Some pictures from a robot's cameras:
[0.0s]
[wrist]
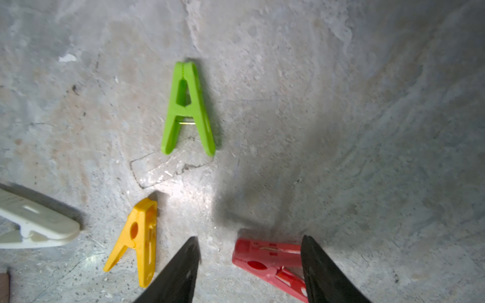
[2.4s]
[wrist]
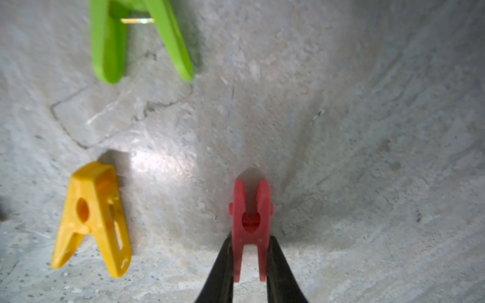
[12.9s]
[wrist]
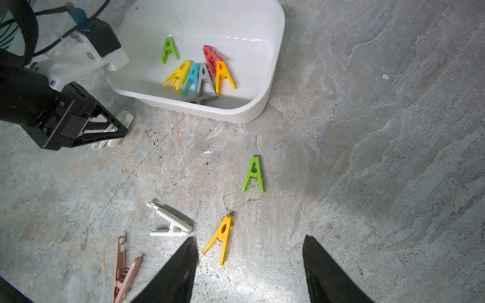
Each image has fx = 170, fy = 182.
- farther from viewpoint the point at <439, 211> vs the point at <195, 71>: The point at <195, 71>.
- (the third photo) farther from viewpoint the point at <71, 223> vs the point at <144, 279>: The point at <71, 223>.
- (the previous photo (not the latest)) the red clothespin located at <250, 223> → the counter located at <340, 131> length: 6 centimeters.
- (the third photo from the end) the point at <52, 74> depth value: 10 centimeters.
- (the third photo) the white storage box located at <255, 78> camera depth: 27 centimeters.
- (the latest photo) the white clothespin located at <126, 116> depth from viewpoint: 29 centimeters.
